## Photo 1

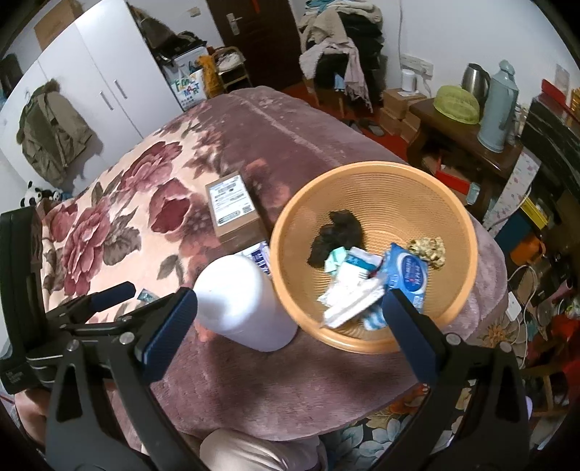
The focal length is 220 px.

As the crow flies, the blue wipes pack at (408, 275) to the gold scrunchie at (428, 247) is 0.056 m.
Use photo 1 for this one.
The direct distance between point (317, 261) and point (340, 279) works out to 0.063 m.
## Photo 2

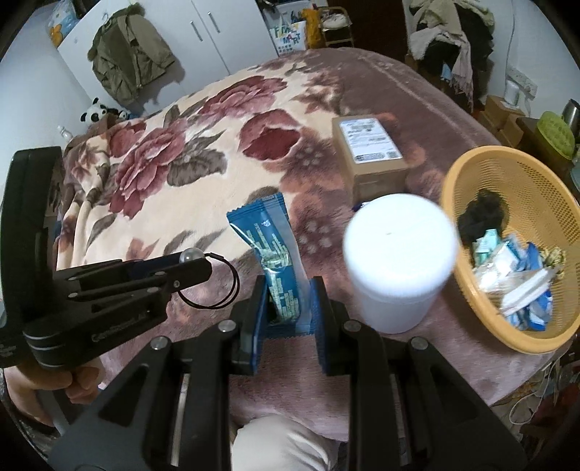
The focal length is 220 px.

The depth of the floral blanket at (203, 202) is 0.468 m.
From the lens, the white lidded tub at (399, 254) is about 0.149 m away.
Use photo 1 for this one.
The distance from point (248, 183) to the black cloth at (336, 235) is 0.300 m.
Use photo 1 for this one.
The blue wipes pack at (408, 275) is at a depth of 0.252 m.
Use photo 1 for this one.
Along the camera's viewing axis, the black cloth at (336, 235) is 0.341 m out.
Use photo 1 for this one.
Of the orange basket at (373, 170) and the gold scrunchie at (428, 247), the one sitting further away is the orange basket.
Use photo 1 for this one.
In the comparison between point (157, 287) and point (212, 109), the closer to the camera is point (157, 287).
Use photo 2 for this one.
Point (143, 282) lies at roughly 0.108 m from the camera.
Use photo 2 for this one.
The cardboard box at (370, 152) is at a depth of 0.311 m.
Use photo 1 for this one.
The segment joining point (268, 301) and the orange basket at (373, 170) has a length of 0.257 m.
